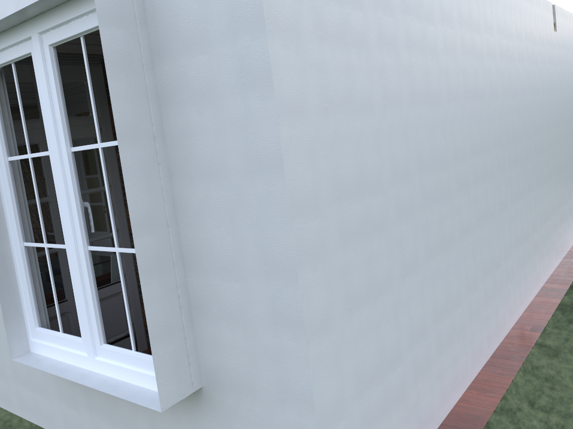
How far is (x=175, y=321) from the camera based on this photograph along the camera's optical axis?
2.58 m

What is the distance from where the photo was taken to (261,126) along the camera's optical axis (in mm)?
2146

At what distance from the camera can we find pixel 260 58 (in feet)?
6.83

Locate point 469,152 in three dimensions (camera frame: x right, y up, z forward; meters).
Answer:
(1.33, 0.45, 3.83)

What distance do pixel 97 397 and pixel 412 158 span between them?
2.44 meters

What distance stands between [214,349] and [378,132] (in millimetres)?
1368

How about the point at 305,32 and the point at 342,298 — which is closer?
the point at 305,32

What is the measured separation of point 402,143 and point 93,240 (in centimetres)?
301

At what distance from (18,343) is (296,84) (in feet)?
8.50

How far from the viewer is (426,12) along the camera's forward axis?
3253mm

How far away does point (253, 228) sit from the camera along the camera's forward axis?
2288 mm

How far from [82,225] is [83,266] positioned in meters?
0.23

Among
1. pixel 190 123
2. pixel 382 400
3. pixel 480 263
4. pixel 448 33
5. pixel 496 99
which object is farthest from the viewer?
pixel 496 99

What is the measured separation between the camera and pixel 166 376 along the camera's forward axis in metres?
2.53

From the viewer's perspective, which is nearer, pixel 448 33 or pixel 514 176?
pixel 448 33

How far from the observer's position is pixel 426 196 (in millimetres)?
3218

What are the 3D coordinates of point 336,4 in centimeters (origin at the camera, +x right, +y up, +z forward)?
(23, 98, 243)

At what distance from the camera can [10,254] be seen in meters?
3.42

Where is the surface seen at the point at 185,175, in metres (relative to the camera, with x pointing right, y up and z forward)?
(-0.47, 0.19, 2.48)

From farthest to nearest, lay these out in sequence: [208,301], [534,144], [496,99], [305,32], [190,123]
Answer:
[534,144] → [496,99] → [208,301] → [190,123] → [305,32]

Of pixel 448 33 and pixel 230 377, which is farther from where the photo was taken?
pixel 448 33

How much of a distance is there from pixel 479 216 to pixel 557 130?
3.05m

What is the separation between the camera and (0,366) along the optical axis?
13.9 ft
